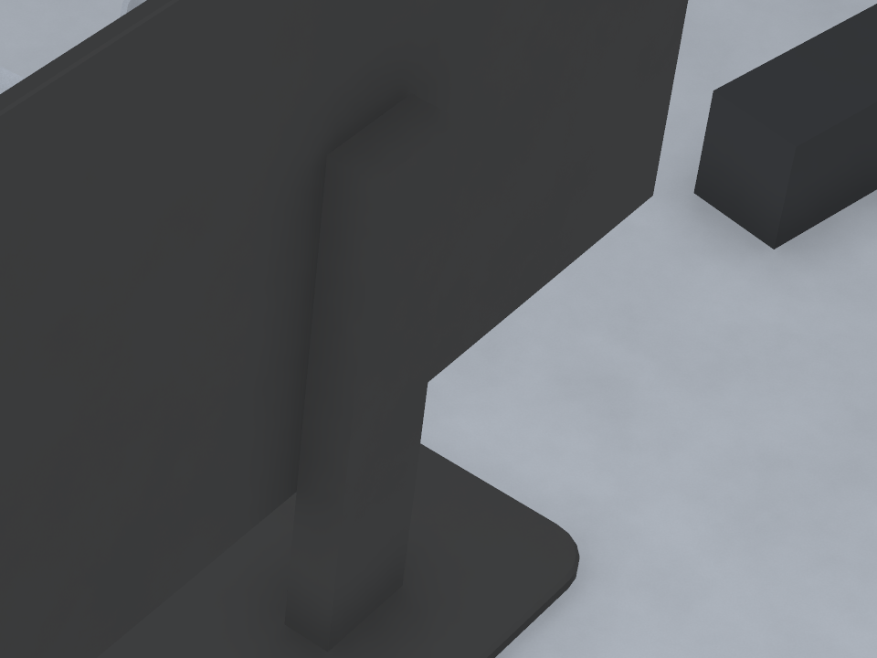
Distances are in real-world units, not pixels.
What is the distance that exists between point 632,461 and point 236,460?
291 mm

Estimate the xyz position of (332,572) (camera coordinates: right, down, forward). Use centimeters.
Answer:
(-4.6, 10.6, 137.2)

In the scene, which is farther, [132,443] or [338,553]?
[338,553]

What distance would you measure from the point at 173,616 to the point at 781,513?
0.304m

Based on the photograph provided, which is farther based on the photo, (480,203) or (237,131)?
(480,203)

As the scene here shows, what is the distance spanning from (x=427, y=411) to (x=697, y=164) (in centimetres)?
25.8

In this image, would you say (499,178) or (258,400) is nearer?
(258,400)

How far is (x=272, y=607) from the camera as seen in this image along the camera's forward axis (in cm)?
142.1

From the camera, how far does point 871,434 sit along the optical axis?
1.560 meters

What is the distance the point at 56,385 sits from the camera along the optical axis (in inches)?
45.24

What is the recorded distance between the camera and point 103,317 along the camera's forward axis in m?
1.154

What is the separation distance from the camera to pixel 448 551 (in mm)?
1458

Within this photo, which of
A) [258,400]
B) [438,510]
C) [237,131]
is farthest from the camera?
[438,510]

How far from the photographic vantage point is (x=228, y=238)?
1.205 m

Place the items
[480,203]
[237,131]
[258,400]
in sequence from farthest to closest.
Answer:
[480,203]
[258,400]
[237,131]

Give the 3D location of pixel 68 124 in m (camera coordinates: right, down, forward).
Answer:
(-0.126, -0.070, 1.073)

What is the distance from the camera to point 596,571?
1.471 meters

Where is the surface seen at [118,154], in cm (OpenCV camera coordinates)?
(-11.3, -6.1, 110.9)

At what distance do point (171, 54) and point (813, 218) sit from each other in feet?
2.099

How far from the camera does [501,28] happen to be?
131.3 centimetres

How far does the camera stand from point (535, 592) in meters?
1.443

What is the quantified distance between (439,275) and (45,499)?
0.709 ft

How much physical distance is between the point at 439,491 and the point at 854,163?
0.332m
